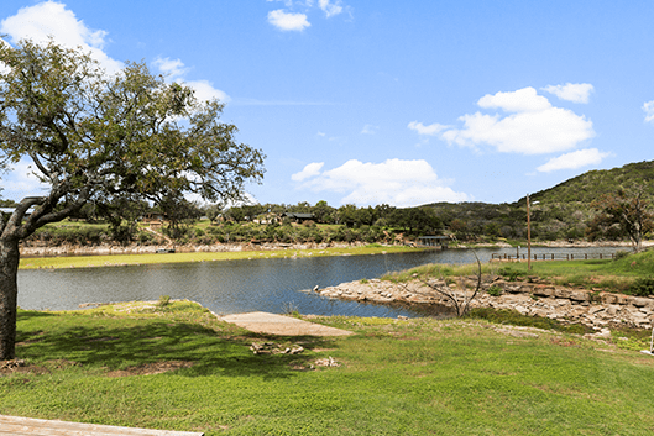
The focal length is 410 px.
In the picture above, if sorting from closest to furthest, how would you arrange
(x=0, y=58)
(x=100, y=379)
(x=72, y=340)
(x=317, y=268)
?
(x=100, y=379), (x=0, y=58), (x=72, y=340), (x=317, y=268)

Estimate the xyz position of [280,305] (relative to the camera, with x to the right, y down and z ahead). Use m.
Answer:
(-4.23, 8.05, 37.75)

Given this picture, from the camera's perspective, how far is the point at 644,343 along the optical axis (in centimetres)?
1726

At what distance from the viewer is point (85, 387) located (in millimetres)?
8198

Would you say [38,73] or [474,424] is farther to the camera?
[38,73]

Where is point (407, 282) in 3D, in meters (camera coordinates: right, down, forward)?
(8.38, 6.68, 42.34)

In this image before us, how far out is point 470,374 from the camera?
369 inches

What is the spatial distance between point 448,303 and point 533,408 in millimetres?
29093

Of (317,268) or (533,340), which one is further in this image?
(317,268)

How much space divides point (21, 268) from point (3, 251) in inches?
3223

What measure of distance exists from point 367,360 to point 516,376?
4116 millimetres

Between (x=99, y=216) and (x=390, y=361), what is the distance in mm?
9701

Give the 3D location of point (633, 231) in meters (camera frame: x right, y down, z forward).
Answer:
(34.30, 1.56, 45.02)

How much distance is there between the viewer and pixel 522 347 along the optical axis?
13492 mm

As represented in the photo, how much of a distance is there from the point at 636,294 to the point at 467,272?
13827mm

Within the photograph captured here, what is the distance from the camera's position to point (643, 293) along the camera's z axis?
28620 millimetres

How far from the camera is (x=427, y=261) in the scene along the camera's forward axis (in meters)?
76.2

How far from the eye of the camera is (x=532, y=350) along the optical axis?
12.9 meters

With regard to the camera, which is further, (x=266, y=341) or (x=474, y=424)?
(x=266, y=341)

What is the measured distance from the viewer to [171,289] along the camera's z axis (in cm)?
4838

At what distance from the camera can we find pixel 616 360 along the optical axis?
11782 mm

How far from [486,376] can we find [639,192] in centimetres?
4477

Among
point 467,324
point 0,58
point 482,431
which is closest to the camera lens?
point 482,431
